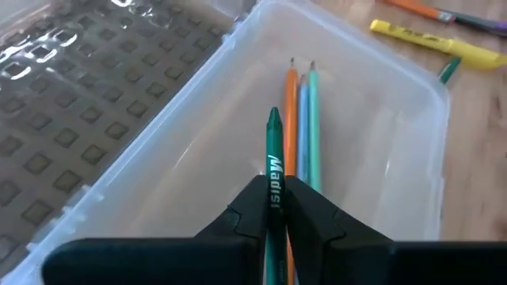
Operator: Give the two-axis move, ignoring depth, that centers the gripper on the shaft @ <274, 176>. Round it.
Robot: left: 0 centimeters, then up: 1 centimeter
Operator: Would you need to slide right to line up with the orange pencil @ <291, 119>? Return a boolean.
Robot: true
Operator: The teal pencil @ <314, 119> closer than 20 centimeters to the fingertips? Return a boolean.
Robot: true
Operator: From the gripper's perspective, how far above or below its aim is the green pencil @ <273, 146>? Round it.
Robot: up: 2 centimeters
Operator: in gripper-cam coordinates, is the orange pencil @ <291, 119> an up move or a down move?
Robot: up
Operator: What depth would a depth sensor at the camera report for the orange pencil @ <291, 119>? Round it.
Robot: 16 centimeters
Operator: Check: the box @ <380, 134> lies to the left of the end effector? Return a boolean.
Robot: false
